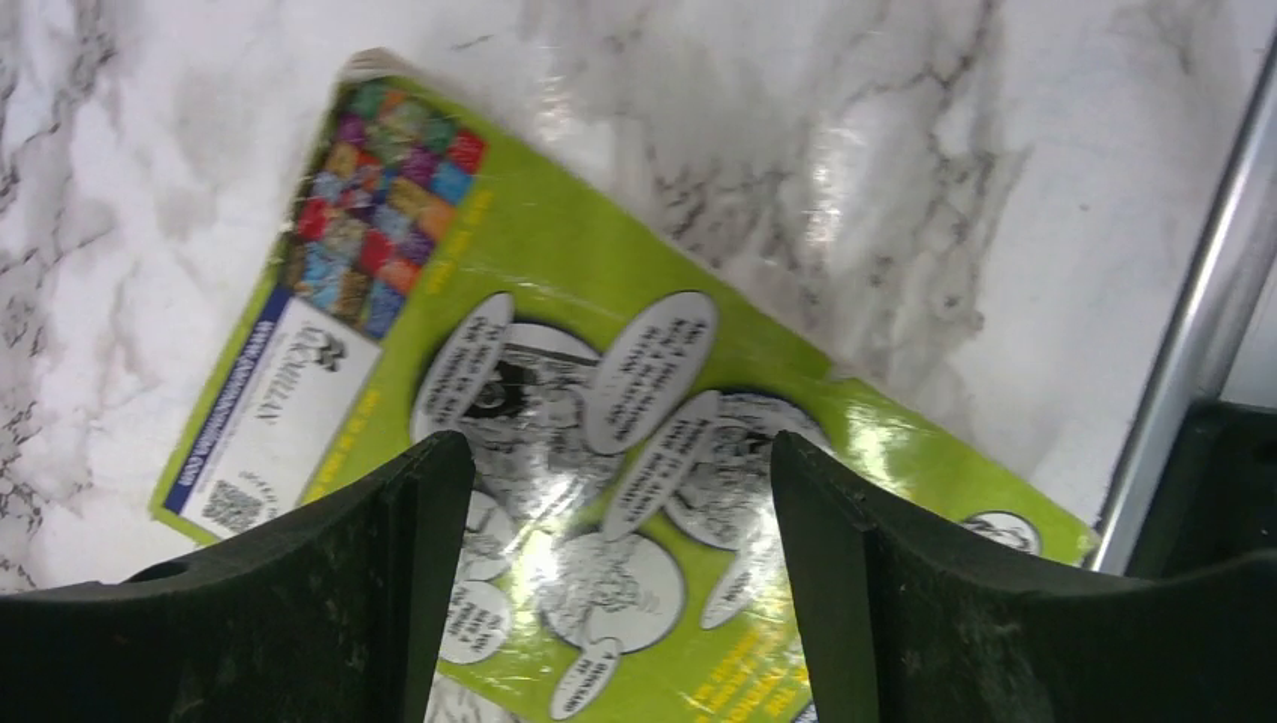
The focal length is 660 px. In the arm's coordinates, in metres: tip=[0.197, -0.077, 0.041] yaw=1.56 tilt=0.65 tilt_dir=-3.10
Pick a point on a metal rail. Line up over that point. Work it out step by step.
Metal rail: pixel (1206, 302)
Going straight down, the gripper lands at: (620, 441)
Gap right in the image: about 0.153 m
Gap up in the image: about 0.030 m
Image right, in the arm's axes = (cos(yaw), sin(yaw)) = (cos(1.56), sin(1.56)) = (0.011, 1.000)
Image up, in the arm's axes = (-sin(yaw), cos(yaw)) = (-1.000, 0.011)
Move = gap right * image right + gap up * image up = 0.153 * (0.011, 1.000) + 0.030 * (-1.000, 0.011) = (-0.028, 0.153) m
Target = tip + move = (0.197, -0.077) + (-0.028, 0.153) = (0.169, 0.076) m
Distance to move = sqrt((-0.028)^2 + 0.153^2) = 0.156 m
Lined up already (within 0.02 m)? 0.156 >= 0.02, so no
